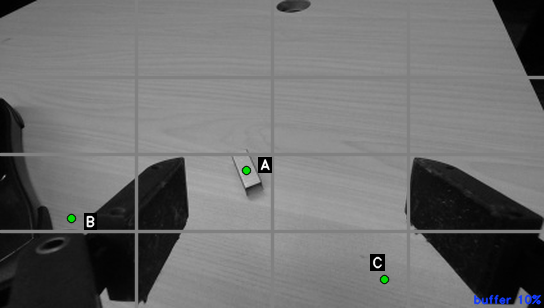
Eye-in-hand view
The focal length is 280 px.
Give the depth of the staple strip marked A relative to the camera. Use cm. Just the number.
19.7
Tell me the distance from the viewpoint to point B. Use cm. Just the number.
19.9
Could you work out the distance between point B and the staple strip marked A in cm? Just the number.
13.2
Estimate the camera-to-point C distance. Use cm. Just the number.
14.9
